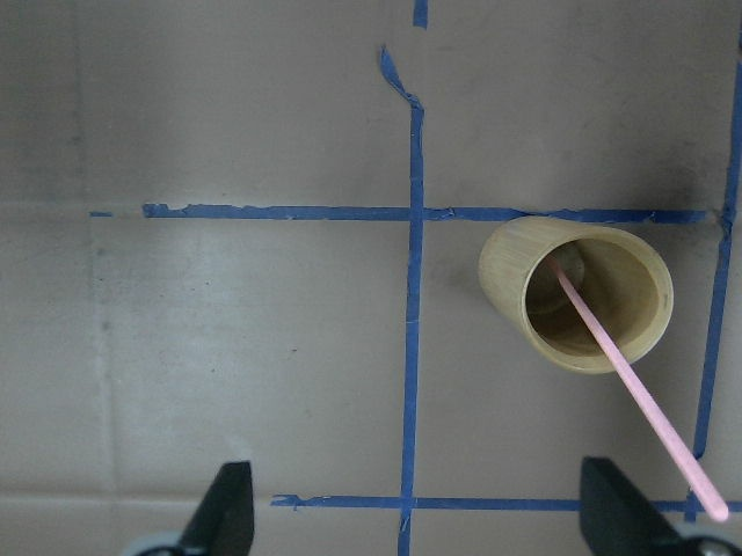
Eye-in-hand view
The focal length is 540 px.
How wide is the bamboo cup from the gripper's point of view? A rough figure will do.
8 cm
